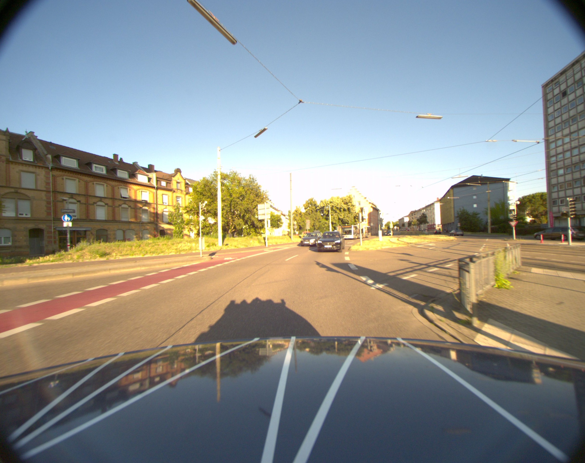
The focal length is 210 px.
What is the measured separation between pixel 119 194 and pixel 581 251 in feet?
167

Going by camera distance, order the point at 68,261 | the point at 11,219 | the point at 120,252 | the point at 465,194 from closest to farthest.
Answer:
the point at 68,261 → the point at 120,252 → the point at 11,219 → the point at 465,194

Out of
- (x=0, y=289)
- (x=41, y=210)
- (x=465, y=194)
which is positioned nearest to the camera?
(x=0, y=289)

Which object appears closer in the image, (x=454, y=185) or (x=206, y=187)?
(x=206, y=187)

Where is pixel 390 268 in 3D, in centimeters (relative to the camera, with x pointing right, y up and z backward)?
(426, -153, -902)

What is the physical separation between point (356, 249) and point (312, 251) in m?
3.66

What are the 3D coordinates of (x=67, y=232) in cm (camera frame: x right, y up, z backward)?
(-3480, 13, -3160)

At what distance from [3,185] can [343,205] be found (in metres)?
71.4

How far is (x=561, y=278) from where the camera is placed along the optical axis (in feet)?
22.1

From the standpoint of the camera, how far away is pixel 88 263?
37.7 feet

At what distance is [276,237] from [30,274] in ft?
78.2

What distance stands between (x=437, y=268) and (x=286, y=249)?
13804 mm

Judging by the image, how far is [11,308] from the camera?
15.9 ft

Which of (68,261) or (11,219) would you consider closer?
(68,261)

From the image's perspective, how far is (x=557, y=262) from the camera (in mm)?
9822

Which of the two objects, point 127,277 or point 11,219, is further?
point 11,219

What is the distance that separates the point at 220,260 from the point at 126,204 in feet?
104

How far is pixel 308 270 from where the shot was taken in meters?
8.97

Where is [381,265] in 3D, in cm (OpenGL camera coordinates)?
(416, -152, -973)

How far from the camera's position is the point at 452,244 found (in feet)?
68.6

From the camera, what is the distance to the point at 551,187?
42748 mm

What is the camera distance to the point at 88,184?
1162 inches

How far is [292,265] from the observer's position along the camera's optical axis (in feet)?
33.8
